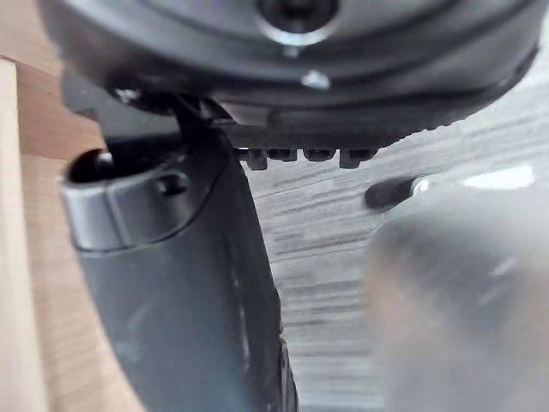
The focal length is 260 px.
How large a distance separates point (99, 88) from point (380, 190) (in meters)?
0.598

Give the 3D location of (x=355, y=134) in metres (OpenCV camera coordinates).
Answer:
(0.020, -0.020, 0.068)

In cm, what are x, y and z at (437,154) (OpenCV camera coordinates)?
(32.7, -11.9, 54.0)

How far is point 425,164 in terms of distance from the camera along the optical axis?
54.8 cm

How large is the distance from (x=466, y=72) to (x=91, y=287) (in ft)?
0.275

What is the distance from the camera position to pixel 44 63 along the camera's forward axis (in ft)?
1.225

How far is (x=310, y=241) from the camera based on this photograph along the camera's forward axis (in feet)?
2.148

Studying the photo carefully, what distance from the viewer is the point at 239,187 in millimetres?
62

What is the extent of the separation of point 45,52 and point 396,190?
65.6cm

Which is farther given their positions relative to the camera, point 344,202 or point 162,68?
point 344,202

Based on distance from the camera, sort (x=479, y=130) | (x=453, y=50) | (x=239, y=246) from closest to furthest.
(x=453, y=50)
(x=239, y=246)
(x=479, y=130)

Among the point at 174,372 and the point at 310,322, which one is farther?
the point at 310,322

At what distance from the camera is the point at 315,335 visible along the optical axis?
2.130 ft

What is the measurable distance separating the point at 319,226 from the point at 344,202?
8.4 centimetres

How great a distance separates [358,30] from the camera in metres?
0.039

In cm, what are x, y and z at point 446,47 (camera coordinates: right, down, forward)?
(2.7, -2.6, 4.1)

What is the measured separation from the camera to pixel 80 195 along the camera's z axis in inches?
1.76

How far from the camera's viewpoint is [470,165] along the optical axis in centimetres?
51.5

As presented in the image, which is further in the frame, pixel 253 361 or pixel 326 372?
pixel 326 372

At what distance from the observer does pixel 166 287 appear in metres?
0.052

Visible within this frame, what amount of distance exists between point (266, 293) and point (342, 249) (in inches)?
22.46

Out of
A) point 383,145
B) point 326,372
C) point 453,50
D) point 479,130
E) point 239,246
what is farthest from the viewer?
point 326,372

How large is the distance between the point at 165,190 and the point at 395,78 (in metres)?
0.046
